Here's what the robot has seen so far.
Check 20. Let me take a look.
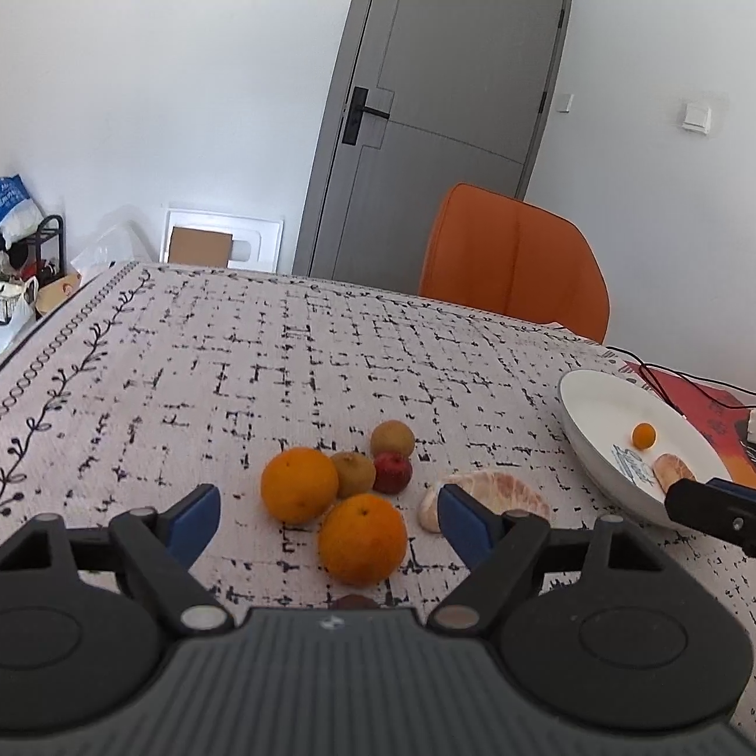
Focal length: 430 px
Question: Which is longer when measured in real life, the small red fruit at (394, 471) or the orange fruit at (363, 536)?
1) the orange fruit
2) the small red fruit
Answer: 1

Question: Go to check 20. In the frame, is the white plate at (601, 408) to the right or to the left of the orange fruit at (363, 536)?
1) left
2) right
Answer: 2

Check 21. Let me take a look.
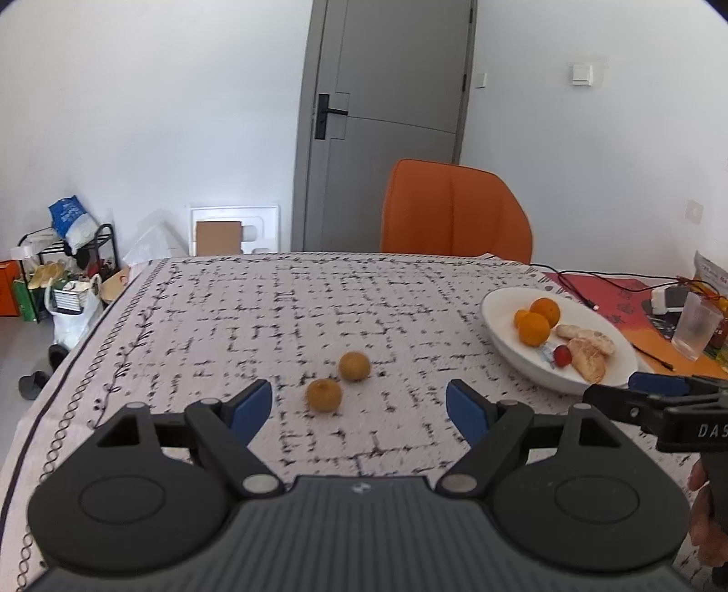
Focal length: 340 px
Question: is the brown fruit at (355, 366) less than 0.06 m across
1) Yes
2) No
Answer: 1

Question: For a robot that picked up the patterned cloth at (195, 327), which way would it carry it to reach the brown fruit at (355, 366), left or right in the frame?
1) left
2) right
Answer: 2

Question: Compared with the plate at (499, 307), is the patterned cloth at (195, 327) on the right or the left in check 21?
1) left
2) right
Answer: 1

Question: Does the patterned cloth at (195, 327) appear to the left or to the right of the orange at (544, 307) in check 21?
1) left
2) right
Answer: 1

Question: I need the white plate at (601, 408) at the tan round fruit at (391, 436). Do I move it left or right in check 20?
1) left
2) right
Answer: 1

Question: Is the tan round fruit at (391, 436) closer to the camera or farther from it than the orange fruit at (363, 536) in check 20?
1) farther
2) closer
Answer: 1

